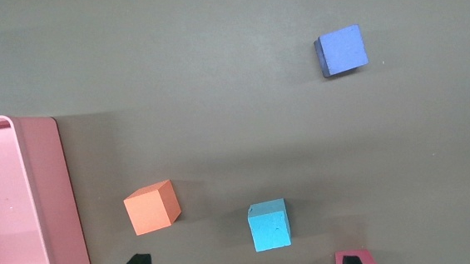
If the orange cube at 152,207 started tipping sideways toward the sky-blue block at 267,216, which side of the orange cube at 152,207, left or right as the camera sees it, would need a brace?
right

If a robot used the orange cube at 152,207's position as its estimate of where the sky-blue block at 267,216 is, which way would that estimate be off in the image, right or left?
left

